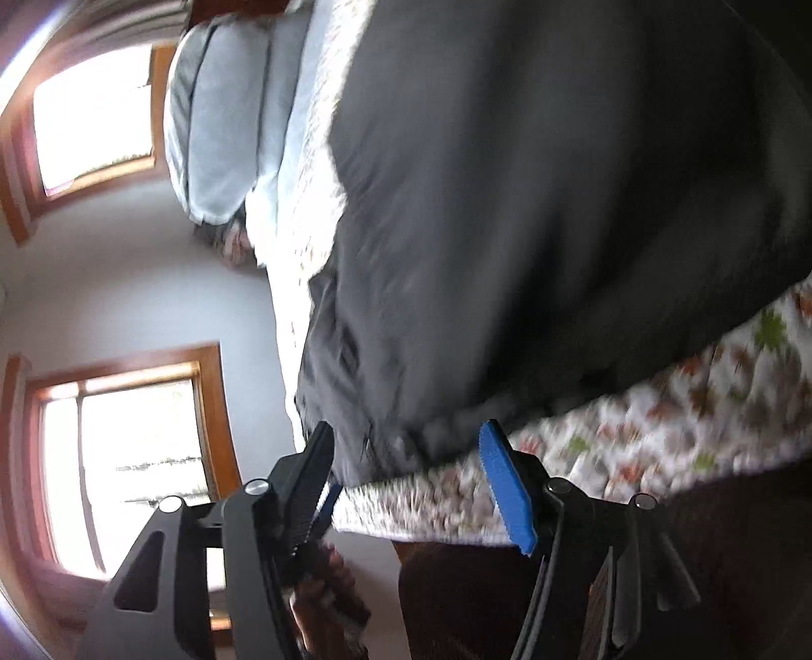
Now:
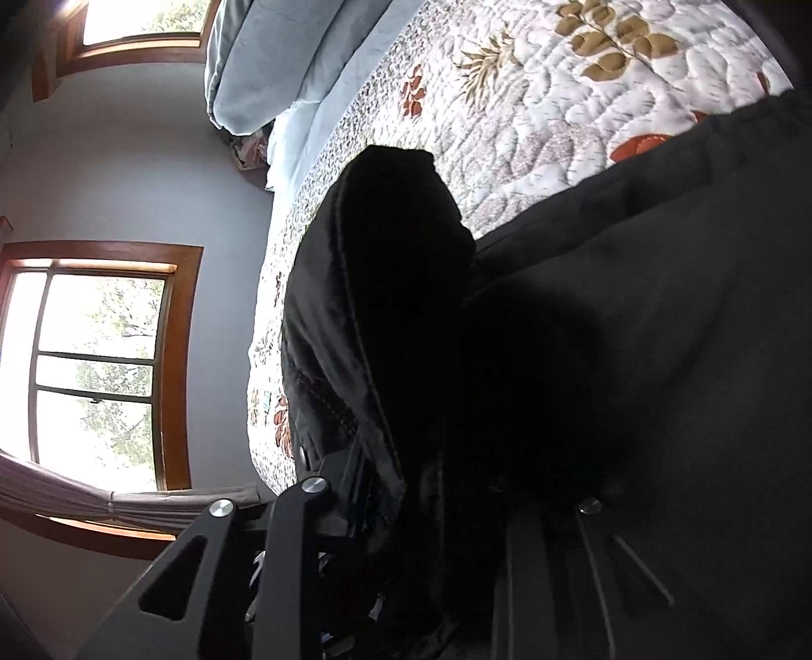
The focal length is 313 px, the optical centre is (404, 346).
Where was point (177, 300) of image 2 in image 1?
[209, 396]
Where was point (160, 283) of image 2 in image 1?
[188, 384]
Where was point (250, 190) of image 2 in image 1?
[246, 281]
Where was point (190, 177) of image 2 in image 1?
[187, 285]
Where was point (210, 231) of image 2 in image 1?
[221, 327]
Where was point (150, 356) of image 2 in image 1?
[197, 453]
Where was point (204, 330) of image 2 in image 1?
[242, 416]
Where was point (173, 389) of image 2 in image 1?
[227, 478]
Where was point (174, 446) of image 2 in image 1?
hidden
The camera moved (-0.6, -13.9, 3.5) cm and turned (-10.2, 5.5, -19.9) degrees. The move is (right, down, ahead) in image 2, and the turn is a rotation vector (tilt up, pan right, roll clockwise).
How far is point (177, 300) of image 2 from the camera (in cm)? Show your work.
In image 1: (209, 396)
Lens distortion: too large to triangulate
Estimated depth ≈ 128.7 cm
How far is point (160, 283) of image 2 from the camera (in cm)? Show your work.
In image 1: (188, 384)
Lens distortion: too large to triangulate
Estimated depth ≈ 129.8 cm
